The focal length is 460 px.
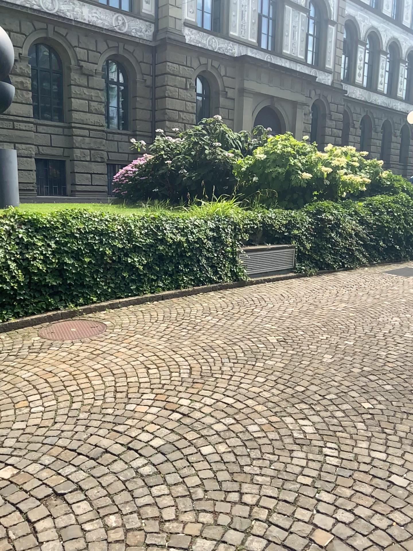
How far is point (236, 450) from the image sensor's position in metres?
2.94

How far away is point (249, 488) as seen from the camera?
255cm

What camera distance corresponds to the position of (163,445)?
2967mm

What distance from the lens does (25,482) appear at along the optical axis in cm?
261

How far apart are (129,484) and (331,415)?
64.1 inches

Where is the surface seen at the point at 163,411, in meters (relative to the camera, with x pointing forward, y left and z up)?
(3.43, 0.32, -1.06)

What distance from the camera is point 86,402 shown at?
3.53 meters

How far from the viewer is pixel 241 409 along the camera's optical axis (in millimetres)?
3523

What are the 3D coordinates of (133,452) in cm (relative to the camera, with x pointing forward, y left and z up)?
(288, 45, -114)

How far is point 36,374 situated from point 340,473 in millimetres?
2705

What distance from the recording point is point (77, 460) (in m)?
2.79

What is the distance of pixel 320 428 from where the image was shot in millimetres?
3244

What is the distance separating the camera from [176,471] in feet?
8.85

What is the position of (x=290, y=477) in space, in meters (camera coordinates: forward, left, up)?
(2.65, -0.49, -1.20)
